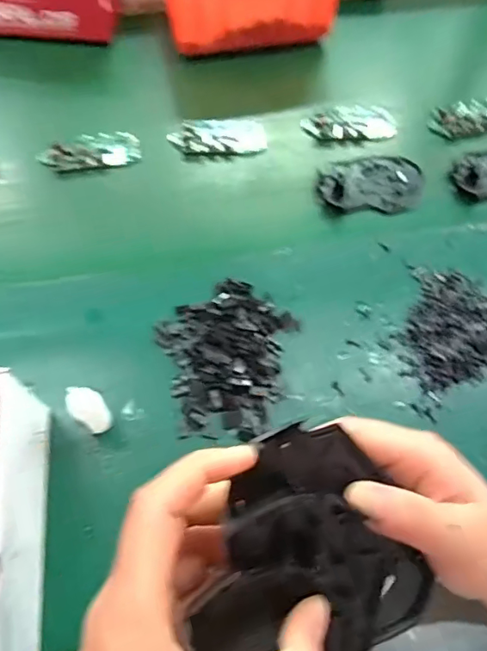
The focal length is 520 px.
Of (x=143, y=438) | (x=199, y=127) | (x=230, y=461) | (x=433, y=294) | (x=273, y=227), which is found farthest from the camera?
(x=199, y=127)

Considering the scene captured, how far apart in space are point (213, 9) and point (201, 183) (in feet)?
0.685

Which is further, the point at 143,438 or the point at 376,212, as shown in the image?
the point at 376,212

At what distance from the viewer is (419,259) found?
49.2 cm

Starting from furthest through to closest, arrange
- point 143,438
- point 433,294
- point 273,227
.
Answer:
point 273,227 > point 433,294 > point 143,438

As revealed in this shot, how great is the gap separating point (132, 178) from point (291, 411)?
29.9cm

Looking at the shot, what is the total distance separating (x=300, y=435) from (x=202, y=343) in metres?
0.224

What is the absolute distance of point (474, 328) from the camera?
0.450 metres

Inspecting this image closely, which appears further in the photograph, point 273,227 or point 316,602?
point 273,227

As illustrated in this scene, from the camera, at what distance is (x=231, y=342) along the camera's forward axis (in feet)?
1.428

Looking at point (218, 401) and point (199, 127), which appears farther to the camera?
point (199, 127)

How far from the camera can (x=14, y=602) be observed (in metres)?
0.317

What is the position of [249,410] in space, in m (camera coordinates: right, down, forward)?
(0.005, 0.070, 0.425)

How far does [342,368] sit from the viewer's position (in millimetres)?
444

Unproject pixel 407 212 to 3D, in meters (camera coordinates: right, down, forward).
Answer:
(0.169, -0.116, 0.525)

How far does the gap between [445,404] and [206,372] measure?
20.4 cm

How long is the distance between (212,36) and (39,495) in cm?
52.3

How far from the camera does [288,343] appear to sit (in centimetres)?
45.2

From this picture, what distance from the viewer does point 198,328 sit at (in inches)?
17.58

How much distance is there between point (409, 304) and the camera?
1.537ft

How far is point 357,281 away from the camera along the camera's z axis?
482 mm

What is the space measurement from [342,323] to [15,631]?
327mm

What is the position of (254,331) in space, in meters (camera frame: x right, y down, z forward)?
(0.010, 0.006, 0.446)
